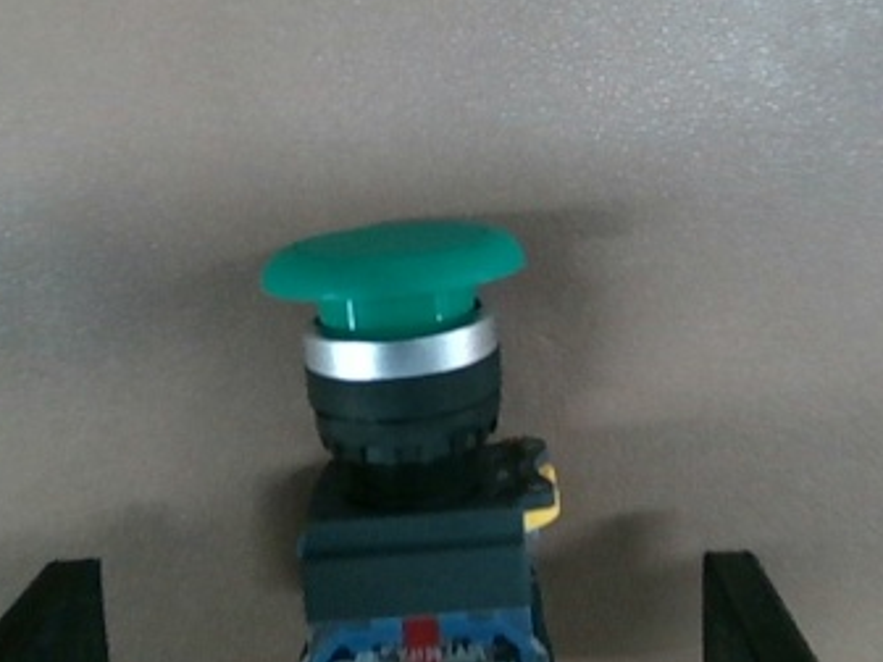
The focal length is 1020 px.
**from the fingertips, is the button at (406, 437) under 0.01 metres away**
No.

